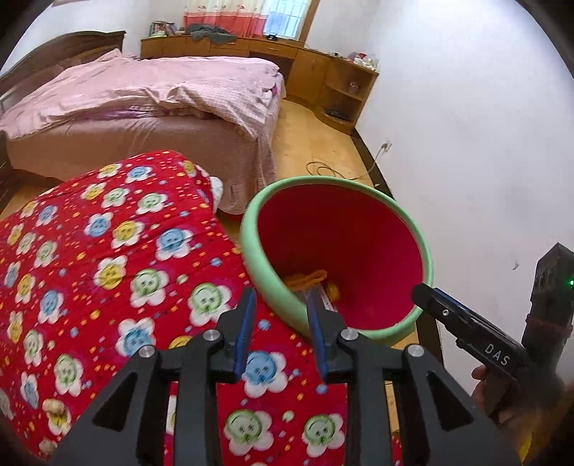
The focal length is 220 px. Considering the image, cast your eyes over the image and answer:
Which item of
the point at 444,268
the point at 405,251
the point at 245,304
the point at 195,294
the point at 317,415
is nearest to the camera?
the point at 245,304

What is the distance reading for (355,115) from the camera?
205.9cm

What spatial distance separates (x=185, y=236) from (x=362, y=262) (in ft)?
0.965

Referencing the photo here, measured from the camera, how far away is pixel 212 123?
0.626 meters

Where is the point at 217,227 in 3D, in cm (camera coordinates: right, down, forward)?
(-7.4, -1.1, 23.4)

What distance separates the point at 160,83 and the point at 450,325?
1.077 metres

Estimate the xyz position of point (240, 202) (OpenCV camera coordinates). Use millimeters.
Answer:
(-165, -131, 806)

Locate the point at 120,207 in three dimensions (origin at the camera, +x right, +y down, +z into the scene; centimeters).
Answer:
(-20.0, -3.7, 21.2)

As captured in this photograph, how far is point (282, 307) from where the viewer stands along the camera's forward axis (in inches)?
6.93

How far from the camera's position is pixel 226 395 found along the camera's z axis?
12.9cm

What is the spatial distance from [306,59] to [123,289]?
2.967 m

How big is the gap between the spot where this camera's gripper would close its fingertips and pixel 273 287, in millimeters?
50

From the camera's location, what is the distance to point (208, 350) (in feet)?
0.227

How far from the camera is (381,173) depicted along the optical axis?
1481 millimetres

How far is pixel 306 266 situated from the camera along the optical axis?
433 mm

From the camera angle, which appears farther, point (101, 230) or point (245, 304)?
point (101, 230)

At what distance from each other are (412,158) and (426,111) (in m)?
0.336

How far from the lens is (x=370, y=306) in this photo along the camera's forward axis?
0.336 meters

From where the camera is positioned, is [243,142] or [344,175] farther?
[344,175]

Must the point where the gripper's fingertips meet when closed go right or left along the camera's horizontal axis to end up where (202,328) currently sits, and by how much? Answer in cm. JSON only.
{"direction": "left", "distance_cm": 6.6}

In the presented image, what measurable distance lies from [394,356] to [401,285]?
24.5 cm

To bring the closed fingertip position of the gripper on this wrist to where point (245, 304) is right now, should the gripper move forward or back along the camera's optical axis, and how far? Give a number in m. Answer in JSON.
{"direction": "back", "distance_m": 0.030}

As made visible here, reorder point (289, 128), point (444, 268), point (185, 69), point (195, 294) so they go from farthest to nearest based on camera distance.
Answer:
1. point (289, 128)
2. point (185, 69)
3. point (444, 268)
4. point (195, 294)

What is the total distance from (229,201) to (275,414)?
2.453 ft

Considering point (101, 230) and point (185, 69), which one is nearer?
point (101, 230)

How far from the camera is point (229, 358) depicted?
0.230 ft

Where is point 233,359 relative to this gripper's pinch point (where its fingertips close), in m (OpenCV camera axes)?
(-0.019, 0.010, -0.060)
